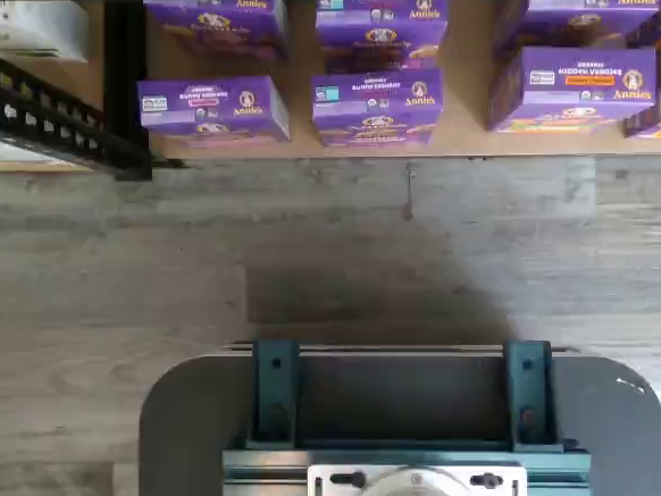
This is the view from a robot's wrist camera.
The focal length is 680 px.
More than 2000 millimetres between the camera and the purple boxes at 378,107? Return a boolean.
false
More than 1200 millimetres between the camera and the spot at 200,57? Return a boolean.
false
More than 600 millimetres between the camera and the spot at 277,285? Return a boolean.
true
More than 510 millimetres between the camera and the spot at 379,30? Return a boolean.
true
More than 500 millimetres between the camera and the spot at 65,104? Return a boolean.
true
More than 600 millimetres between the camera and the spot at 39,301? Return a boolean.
true
